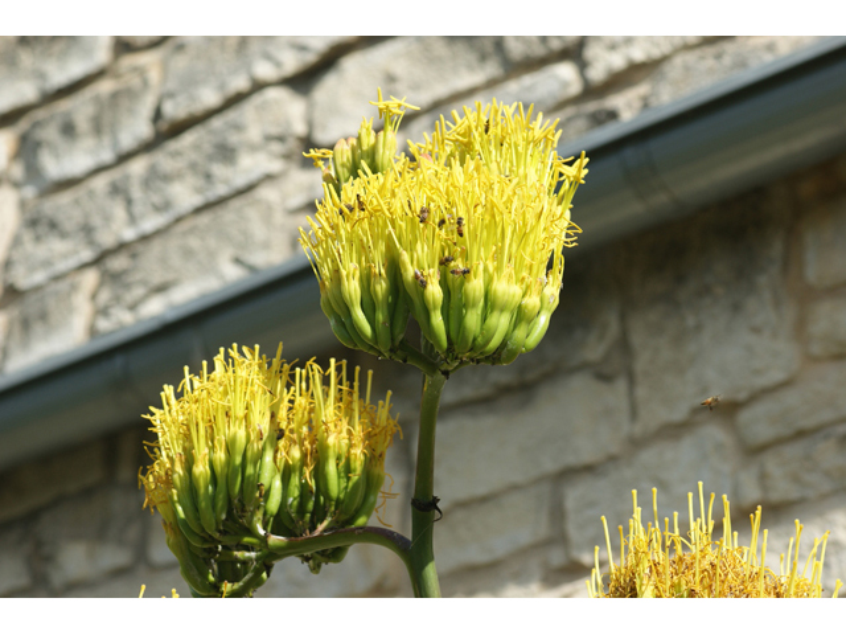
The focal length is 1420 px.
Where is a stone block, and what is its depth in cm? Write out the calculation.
Position in the image: (159, 185)
Endpoints: (8, 265), (304, 111)
Size in pixels = √((304 - 8)² + (265 - 111)²) = 334 px
Physical size ≈ 51.6 cm
Distance from the camera = focal length × physical size / size in pixels = 1420 × 51.6 / 334 = 219.4 cm
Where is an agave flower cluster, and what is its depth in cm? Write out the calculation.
Position in the image: (446, 236)
Endpoints: (321, 302), (586, 159)
Size in pixels = √((586 - 321)² + (302 - 159)²) = 301 px
Physical size ≈ 18.1 cm
Distance from the camera = focal length × physical size / size in pixels = 1420 × 18.1 / 301 = 85.4 cm
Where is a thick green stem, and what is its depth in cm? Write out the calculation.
Position in the image: (424, 494)
Endpoints: (422, 597), (430, 375)
Size in pixels = √((430 - 422)² + (597 - 375)²) = 222 px
Physical size ≈ 13.9 cm
Distance from the camera = focal length × physical size / size in pixels = 1420 × 13.9 / 222 = 88.9 cm
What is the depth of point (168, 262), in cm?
212.6
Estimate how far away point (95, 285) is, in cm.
222.1
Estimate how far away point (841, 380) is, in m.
1.47
